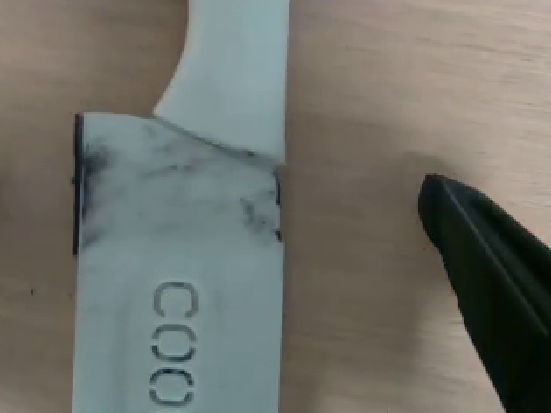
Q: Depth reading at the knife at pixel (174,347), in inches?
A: 4.4
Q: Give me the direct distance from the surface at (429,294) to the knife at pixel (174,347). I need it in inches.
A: 2.6
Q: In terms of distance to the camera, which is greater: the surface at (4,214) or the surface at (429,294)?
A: surface at (429,294)
